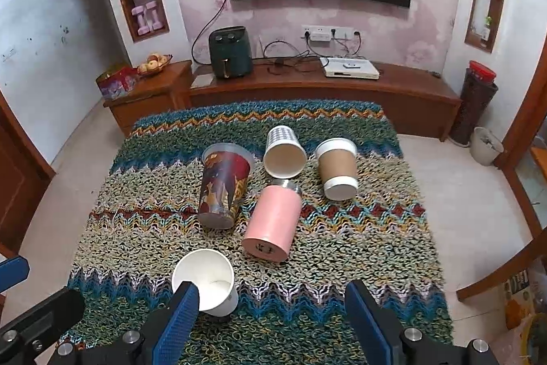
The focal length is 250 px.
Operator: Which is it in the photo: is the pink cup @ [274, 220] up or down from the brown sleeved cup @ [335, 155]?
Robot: down
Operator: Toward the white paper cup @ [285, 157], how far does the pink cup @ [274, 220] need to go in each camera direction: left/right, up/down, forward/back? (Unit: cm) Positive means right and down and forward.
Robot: 1.9, -10.1, 8.2
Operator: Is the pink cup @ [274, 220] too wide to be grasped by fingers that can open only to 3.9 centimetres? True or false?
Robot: True
